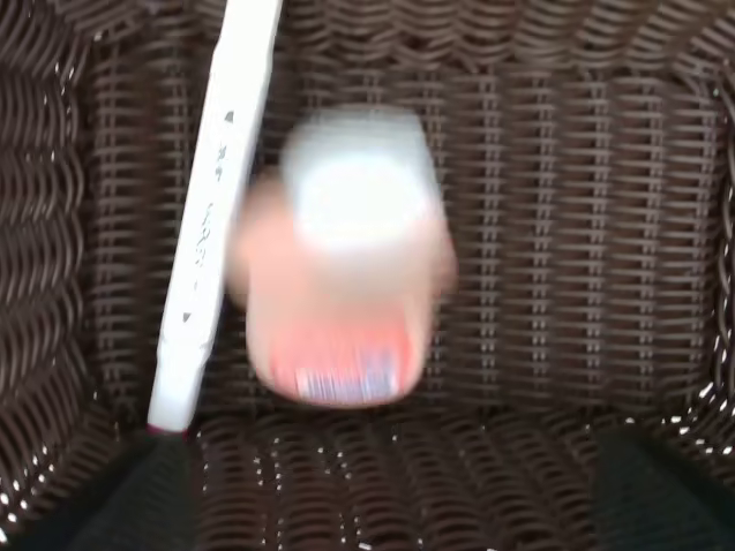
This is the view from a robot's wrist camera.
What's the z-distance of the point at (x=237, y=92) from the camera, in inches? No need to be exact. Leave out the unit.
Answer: 9
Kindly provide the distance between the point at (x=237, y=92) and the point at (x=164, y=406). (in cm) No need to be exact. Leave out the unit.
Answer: 10
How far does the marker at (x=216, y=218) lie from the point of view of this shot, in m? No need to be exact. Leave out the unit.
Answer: 0.22
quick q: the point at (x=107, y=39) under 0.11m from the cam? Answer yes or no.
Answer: no
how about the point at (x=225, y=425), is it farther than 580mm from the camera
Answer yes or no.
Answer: no
